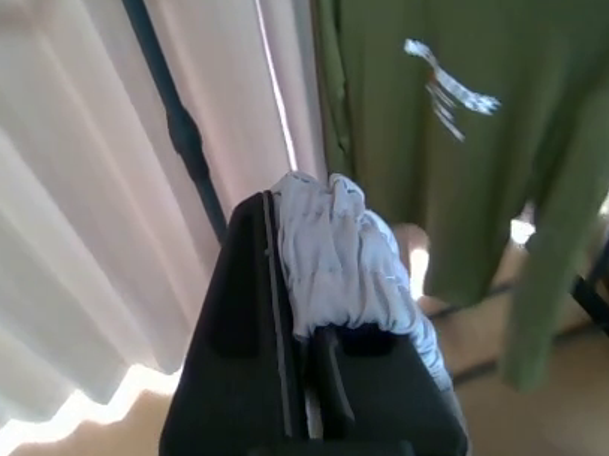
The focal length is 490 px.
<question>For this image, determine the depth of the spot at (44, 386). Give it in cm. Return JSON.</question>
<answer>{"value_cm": 105.1}</answer>
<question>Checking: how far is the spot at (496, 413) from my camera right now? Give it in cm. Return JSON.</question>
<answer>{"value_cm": 111.5}</answer>
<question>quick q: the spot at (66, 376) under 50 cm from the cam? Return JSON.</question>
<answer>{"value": false}</answer>
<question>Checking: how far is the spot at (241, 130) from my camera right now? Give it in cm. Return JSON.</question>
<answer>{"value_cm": 79.6}</answer>
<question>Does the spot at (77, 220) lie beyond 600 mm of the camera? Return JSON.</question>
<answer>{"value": true}</answer>
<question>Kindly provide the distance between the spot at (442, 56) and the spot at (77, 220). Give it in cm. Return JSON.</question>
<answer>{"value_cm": 59.2}</answer>
